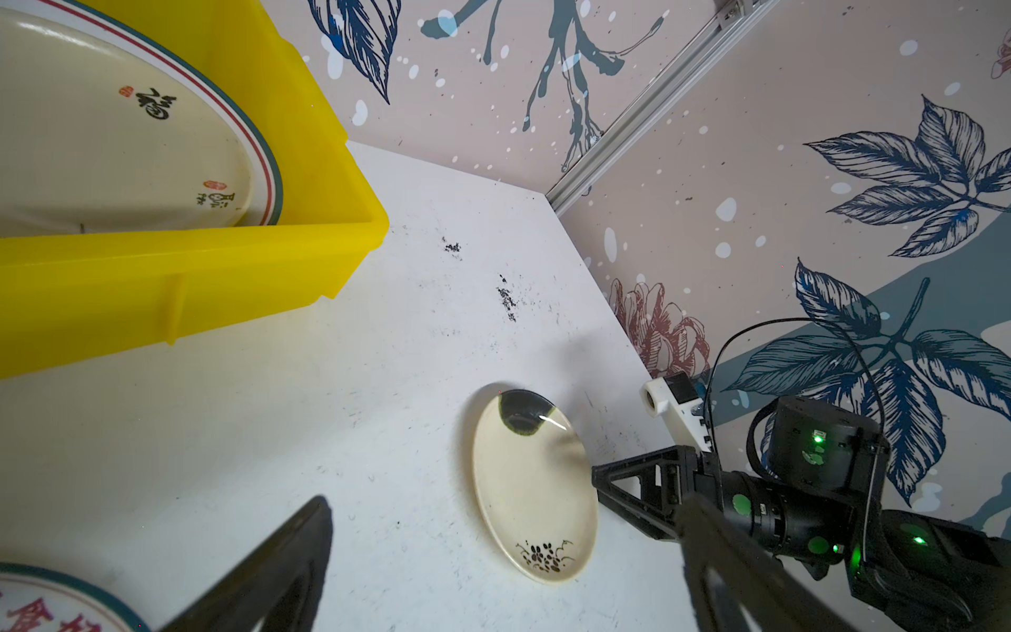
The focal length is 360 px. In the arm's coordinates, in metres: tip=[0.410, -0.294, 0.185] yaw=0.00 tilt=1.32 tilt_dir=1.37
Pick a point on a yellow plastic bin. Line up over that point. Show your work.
Yellow plastic bin: at (164, 274)
Where the gripper would land: (296, 603)
Error right in the image ~ -0.112 m
Error up in the image ~ 0.083 m
Image right, in the arm's axes = (cos(yaw), sin(yaw)) = (cos(0.00), sin(0.00)) = (1.000, 0.000)
Image up, in the arm's axes = (-sin(yaw), cos(yaw)) = (0.000, 1.000)
Move = error right * image right + error up * image up = -0.112 * (1.000, 0.000) + 0.083 * (0.000, 1.000) = (-0.112, 0.083) m
Goal = tip + move = (0.410, -0.294) + (-0.112, 0.083) = (0.298, -0.211) m
Length of the move = sqrt((-0.112)**2 + 0.083**2) = 0.139 m
Already lined up (within 0.02 m)? 0.139 >= 0.02, so no
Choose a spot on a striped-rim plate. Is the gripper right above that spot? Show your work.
Striped-rim plate: at (109, 137)
Where the gripper would land: (296, 603)
Error right in the image ~ -0.193 m
Error up in the image ~ 0.190 m
Image right, in the arm's axes = (cos(yaw), sin(yaw)) = (cos(0.00), sin(0.00)) = (1.000, 0.000)
Image up, in the arm's axes = (-sin(yaw), cos(yaw)) = (0.000, 1.000)
Move = error right * image right + error up * image up = -0.193 * (1.000, 0.000) + 0.190 * (0.000, 1.000) = (-0.193, 0.190) m
Goal = tip + move = (0.410, -0.294) + (-0.193, 0.190) = (0.217, -0.104) m
Length of the move = sqrt((-0.193)**2 + 0.190**2) = 0.271 m
Lined up (within 0.02 m)? 0.271 >= 0.02, so no
